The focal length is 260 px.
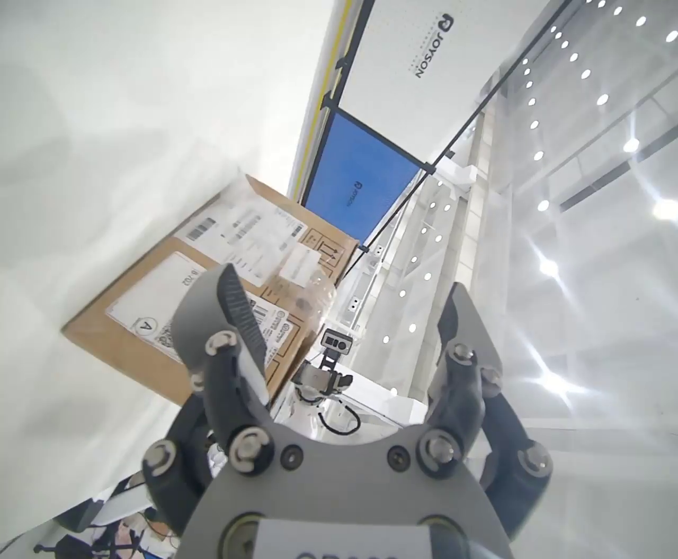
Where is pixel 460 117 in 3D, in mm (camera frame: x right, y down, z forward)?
(953, -1348, 2032)

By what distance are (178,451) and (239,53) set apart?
26.1 cm

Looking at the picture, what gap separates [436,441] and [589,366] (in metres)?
4.548

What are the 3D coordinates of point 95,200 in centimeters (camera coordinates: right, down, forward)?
(-15.8, -5.0, 15.0)

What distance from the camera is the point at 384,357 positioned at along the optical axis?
20.553 feet

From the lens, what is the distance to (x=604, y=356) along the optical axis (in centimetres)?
298.0

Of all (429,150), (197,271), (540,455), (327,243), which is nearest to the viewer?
(540,455)

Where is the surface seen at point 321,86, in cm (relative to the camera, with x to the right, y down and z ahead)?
(-20.3, -166.3, 210.5)

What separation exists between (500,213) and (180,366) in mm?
6445

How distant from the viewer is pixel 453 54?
173.9cm

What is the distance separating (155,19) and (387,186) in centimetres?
284.9

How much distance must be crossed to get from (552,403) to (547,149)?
4622 millimetres

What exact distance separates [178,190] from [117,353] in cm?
14.2

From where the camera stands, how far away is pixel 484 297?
504.2 cm

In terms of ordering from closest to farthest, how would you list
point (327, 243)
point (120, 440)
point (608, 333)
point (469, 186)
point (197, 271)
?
point (197, 271) → point (327, 243) → point (120, 440) → point (608, 333) → point (469, 186)

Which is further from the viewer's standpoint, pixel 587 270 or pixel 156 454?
pixel 587 270

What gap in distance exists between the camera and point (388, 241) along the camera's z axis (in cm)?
660.9

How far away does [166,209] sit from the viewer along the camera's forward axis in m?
0.217

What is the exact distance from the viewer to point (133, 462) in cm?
52.1

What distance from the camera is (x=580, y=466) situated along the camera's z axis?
278.4cm

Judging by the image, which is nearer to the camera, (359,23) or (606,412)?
(359,23)

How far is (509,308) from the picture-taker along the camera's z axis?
4541 millimetres
